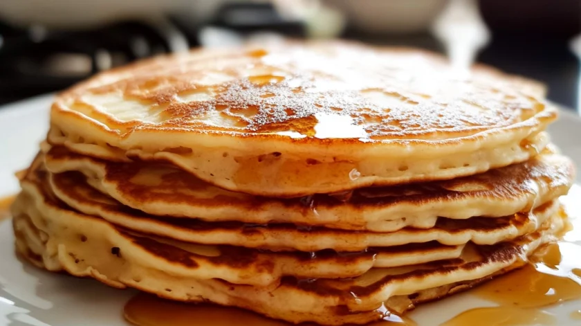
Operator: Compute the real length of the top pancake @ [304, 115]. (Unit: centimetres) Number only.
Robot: 13.5
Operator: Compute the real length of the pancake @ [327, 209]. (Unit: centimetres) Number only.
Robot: 13.0
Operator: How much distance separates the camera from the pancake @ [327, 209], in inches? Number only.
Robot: 8.7
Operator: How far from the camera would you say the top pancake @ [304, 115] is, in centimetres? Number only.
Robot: 23.3
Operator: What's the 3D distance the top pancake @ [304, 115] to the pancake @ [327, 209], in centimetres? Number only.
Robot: 2.7
